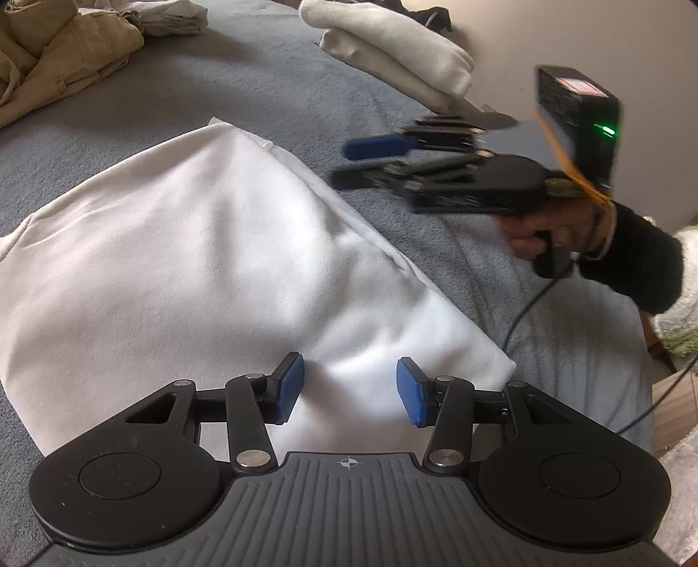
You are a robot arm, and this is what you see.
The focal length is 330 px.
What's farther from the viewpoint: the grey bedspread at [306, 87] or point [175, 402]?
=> grey bedspread at [306, 87]
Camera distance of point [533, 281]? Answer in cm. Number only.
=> 33.0
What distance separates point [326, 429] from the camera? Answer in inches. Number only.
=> 5.8
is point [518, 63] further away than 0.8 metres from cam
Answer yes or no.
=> Yes.
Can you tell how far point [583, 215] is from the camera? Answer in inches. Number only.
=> 7.7
